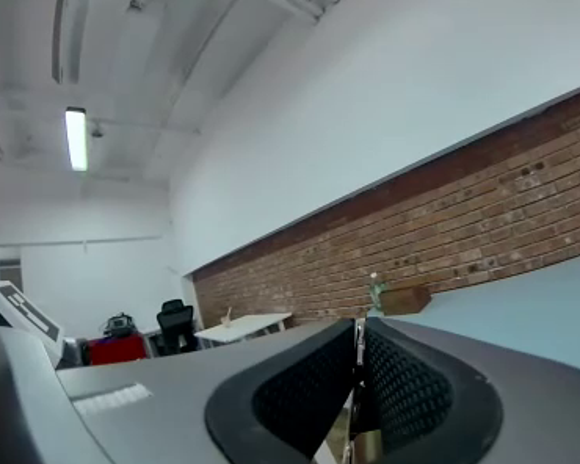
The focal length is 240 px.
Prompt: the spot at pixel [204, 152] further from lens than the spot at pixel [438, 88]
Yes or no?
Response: Yes

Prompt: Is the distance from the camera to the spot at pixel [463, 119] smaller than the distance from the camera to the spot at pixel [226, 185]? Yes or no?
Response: Yes

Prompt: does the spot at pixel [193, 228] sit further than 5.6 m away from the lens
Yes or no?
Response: No

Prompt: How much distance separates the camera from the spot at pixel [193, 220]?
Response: 3.29 m.

